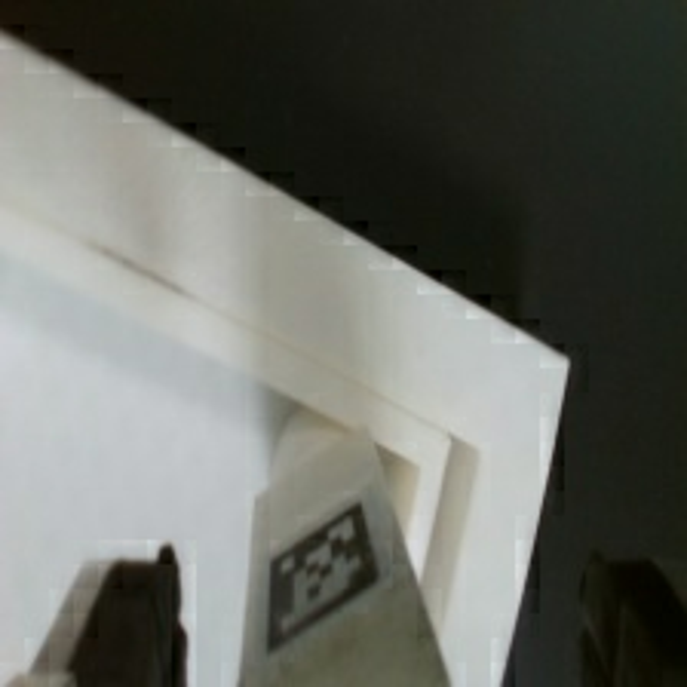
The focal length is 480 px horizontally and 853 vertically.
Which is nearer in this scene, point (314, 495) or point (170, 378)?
point (314, 495)

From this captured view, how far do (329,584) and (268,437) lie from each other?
64 mm

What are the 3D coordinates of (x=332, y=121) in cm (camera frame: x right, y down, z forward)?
(-0.5, -3.6, 14.1)

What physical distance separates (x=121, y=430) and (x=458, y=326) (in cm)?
9.6

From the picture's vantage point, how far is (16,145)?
0.107 metres

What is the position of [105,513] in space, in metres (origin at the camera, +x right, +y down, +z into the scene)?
(-0.071, 0.029, 0.141)

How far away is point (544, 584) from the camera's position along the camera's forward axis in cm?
16.7

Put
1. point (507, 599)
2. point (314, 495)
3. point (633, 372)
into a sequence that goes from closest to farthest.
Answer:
1. point (314, 495)
2. point (507, 599)
3. point (633, 372)

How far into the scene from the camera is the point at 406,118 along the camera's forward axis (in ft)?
0.473

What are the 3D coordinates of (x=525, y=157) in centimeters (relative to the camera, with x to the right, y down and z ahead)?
(5.5, -3.1, 15.1)

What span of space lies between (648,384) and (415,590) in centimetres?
12.7

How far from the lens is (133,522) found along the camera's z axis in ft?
0.469

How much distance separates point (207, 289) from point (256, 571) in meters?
0.040

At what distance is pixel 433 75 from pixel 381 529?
0.280ft

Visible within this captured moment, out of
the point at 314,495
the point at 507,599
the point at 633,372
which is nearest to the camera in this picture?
the point at 314,495

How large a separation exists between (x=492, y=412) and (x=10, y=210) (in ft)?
0.387

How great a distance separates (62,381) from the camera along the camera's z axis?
13.6cm

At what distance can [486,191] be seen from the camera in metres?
0.150

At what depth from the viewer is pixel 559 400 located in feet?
0.425

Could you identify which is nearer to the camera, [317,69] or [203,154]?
[203,154]

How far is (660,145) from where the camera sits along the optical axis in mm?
157

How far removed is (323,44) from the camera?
0.455 feet
